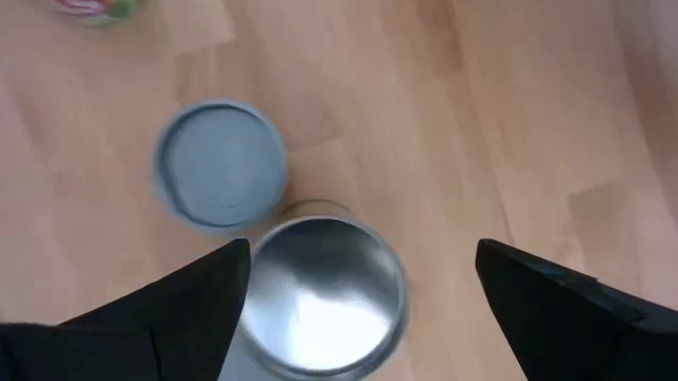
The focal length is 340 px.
### Estimate the vertical offset, in the tool frame, from the end-effector axis to the silver-topped can at (323, 291). (Unit: centimetres)
A correction of 2.7 cm down.

### teleop check: sideways distance from claw to the silver-topped can at (323, 291)? (Unit: centimetres)
From here, 1.6 cm to the left.

### Along the gripper's forward direction, how far do the fingertips have left to the silver-topped can at (323, 291)? (Unit: centimetres)
1.6 cm or so.

